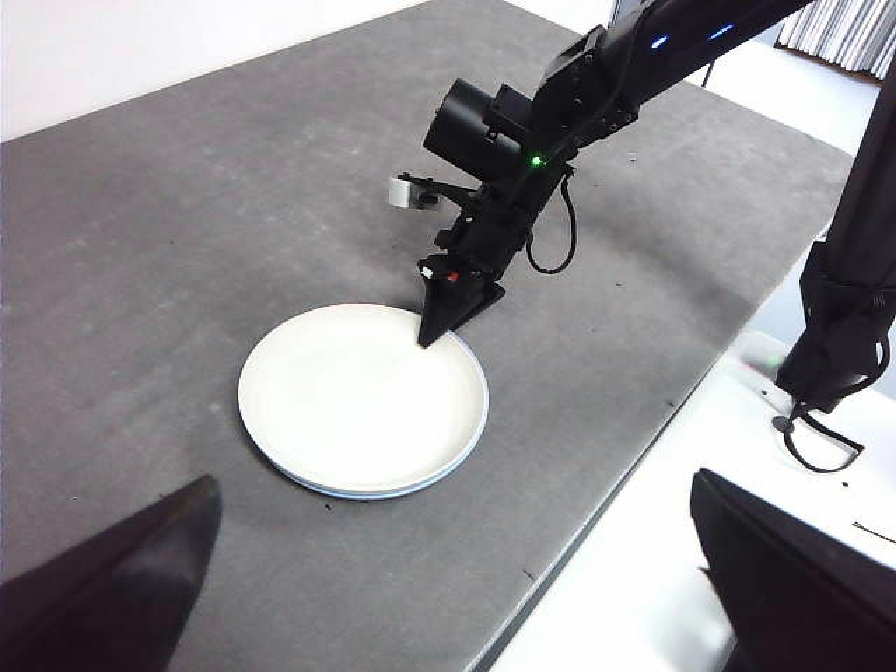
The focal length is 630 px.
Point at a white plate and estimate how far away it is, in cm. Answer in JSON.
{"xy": [361, 413], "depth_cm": 54.0}
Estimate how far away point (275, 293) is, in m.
0.63
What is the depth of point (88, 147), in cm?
76.0
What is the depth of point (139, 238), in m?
0.67
